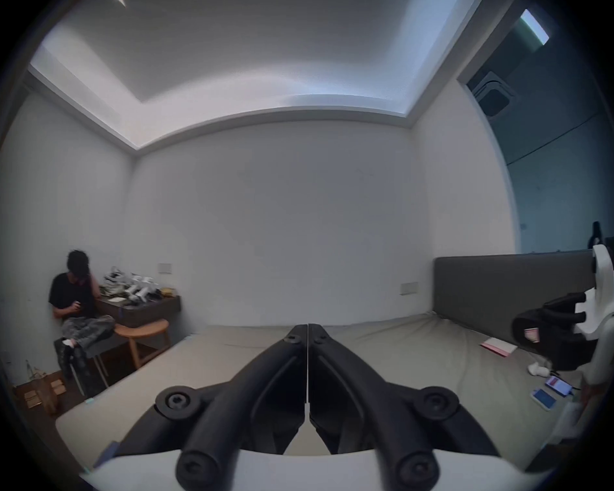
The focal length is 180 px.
Which has more distance from the camera: the spot at (207,375) or the spot at (457,242)?
The spot at (457,242)
what's the real distance the spot at (457,242) to the spot at (372,319)
Report lengths in feet. No need to be exact. Say it as you would aloud.
Three feet
Please report the distance between the lens and the spot at (281,330). Report lengths in feet. No need to be exact. Say it as you would aloud.
Four feet
how far away is the spot at (372,319) from the camera in this shot
Report lengths in feet. No need to be exact. Say it as you would aloud.
Five feet
Under 2 feet from the camera, the spot at (264,320)? Write 1 for yes and 0 for no.
0
Tell me the distance between the camera and the spot at (314,283). Report lengths in feet. No need to be exact. Say it as you would aloud.
Five feet
Does the spot at (283,255) fall at a range of less than 8 feet from the camera? Write 1 for yes and 0 for no.
1
